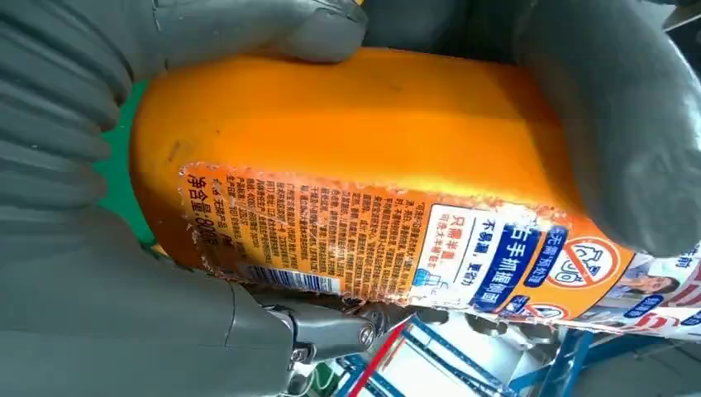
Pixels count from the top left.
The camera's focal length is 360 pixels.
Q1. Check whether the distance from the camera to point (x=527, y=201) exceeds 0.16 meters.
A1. no

